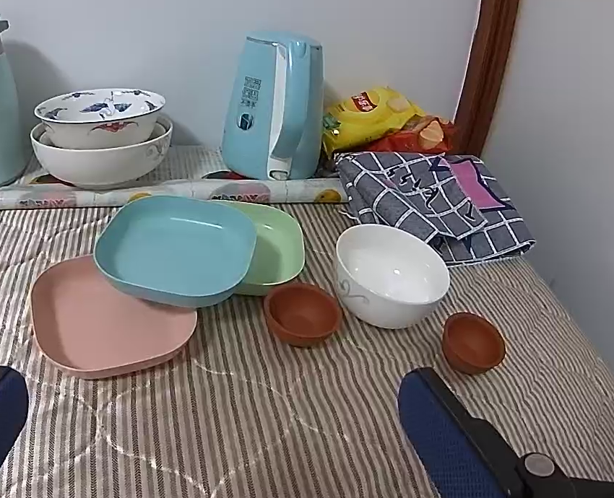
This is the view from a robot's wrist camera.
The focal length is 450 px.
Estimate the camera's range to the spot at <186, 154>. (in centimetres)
66.4
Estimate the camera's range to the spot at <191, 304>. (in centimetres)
35.0
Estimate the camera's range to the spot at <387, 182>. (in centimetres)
57.9
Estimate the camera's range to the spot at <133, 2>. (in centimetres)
54.0
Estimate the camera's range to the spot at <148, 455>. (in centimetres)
28.0
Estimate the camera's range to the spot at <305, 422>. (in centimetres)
33.4
